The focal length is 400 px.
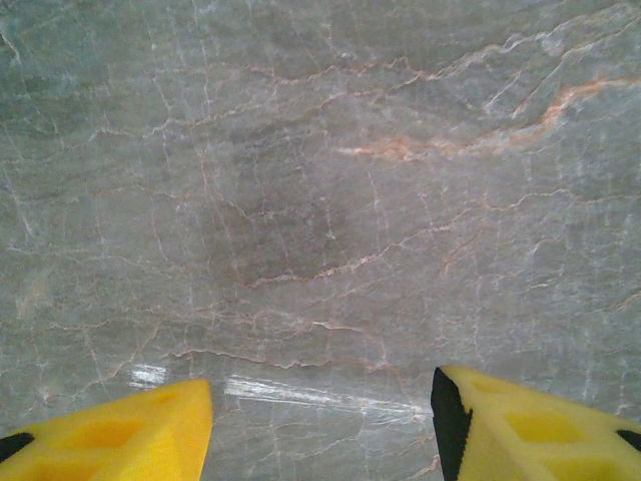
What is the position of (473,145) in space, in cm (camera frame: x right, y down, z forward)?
(6.9, -4.2, 17.3)

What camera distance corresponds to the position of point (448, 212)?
0.584 feet

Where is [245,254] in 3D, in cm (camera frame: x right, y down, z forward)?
(-3.0, 0.5, 17.1)

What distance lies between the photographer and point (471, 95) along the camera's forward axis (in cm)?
16.8

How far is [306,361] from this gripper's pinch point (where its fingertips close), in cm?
9.4

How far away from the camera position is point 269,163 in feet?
0.539

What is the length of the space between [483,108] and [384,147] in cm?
4.7

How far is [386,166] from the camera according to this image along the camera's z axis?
17.0 cm

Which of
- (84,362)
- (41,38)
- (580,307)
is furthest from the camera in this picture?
(580,307)

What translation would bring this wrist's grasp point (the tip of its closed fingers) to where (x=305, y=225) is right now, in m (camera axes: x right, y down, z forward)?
(-0.005, -0.041, 0.078)

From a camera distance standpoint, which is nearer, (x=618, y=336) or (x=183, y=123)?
(x=183, y=123)

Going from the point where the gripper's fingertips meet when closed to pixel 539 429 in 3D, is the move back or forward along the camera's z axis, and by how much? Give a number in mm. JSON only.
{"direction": "back", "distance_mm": 23}

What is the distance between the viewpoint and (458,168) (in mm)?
174

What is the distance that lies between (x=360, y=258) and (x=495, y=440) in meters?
0.119

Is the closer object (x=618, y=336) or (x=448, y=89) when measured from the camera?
(x=448, y=89)

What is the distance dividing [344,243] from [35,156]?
129mm

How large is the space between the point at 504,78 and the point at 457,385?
14.3 centimetres

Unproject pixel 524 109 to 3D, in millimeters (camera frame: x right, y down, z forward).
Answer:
(92, -58, 172)

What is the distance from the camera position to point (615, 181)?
184 mm

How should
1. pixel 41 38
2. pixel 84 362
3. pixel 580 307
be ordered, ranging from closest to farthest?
pixel 41 38, pixel 84 362, pixel 580 307

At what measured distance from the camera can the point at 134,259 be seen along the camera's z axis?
0.166 meters

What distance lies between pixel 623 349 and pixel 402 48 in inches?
7.50

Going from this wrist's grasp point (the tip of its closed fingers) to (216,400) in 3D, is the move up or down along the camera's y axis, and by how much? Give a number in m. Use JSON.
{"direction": "down", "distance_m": 0.040}

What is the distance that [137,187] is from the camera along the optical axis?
16.0 centimetres

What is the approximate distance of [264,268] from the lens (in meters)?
0.173

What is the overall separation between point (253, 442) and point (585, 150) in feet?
0.683

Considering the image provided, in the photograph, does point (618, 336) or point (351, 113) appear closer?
point (351, 113)
